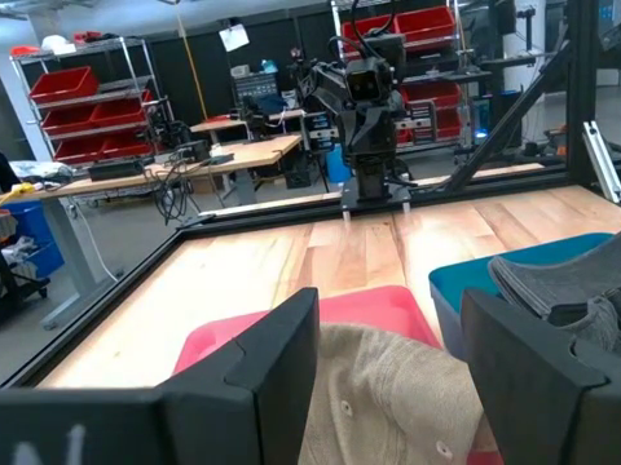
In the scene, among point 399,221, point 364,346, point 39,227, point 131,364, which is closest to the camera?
point 364,346

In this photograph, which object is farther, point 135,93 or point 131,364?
point 135,93

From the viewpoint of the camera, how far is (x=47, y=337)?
294.4cm

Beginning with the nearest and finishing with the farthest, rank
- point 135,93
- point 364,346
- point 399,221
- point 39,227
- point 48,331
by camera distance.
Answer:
point 364,346 → point 399,221 → point 48,331 → point 39,227 → point 135,93

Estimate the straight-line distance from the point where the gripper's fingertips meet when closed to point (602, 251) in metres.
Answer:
0.307

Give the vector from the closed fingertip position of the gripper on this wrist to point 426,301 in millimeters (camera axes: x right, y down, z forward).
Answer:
(107, 56, 345)

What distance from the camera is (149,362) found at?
45.7 centimetres

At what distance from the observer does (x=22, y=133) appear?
17.417 feet

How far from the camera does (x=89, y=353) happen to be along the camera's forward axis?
49.9 centimetres

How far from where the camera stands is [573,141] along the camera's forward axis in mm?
683

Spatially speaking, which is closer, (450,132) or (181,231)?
(181,231)

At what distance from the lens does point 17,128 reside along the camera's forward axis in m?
5.244

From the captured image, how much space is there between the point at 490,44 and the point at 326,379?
4149 millimetres

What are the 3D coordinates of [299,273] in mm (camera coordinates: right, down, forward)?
(-14, 57, 595)

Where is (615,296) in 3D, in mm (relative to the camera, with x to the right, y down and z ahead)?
(198, 42, 251)

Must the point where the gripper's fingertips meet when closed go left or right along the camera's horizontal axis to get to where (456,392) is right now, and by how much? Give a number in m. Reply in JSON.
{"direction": "right", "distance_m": 0.044}

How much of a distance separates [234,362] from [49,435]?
0.033 metres

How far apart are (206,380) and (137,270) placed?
2.179 ft

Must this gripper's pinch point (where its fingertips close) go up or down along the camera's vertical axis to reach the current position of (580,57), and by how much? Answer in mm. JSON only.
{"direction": "up", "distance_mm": 309}

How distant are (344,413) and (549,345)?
0.178 metres

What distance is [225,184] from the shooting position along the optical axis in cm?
352.6

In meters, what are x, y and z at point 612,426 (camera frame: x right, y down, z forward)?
(0.038, 0.025, 0.049)

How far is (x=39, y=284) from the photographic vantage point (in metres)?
3.673

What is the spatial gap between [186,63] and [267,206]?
485.7 centimetres

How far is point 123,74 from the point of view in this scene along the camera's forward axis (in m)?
5.320

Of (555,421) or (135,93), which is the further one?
(135,93)

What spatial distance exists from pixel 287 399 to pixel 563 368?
0.046 metres
